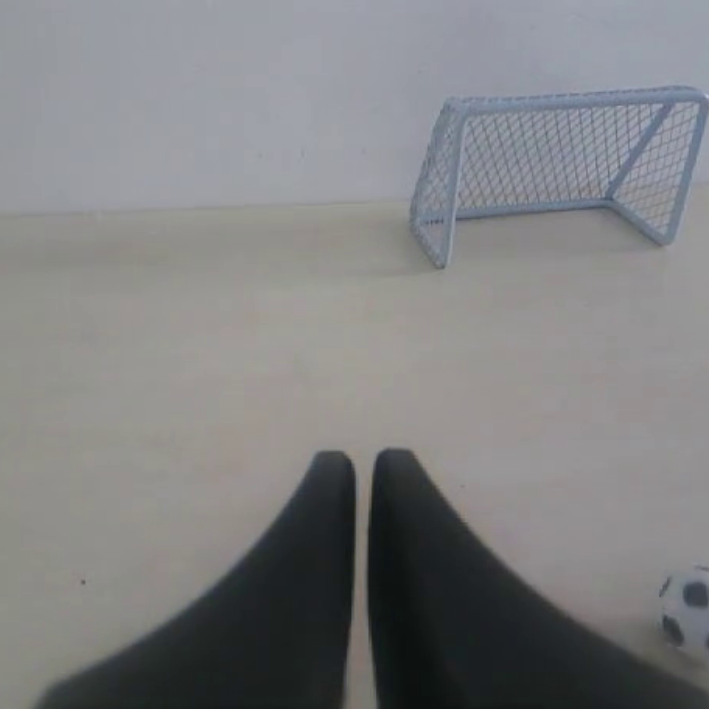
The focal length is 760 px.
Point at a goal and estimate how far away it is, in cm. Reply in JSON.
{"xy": [608, 148], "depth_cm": 67.9}
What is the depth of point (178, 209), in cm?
66.6
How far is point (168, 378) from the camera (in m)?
0.456
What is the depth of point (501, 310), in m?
0.537
